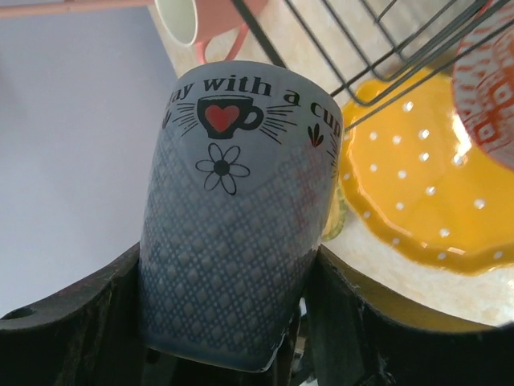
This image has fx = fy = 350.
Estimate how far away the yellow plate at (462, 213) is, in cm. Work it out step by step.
Real size ~ 16.8 cm
Edges: (372, 115), (513, 264)
Size in the image = sqrt((513 - 372)**2 + (264 - 115)**2) = 205 px
Distance = focal length * real size / size in the image = 350 * 16.8 / 205 = 28.7 cm
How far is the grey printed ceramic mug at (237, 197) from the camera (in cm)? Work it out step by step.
Real size ~ 8.7 cm
Edges: (199, 361), (269, 65)
Size in the image = sqrt((269 - 199)**2 + (361 - 65)**2) = 304 px
Distance = focal length * real size / size in the image = 350 * 8.7 / 304 = 10.0 cm
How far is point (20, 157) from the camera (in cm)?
58.0
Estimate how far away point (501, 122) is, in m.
0.219
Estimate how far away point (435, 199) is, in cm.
31.6
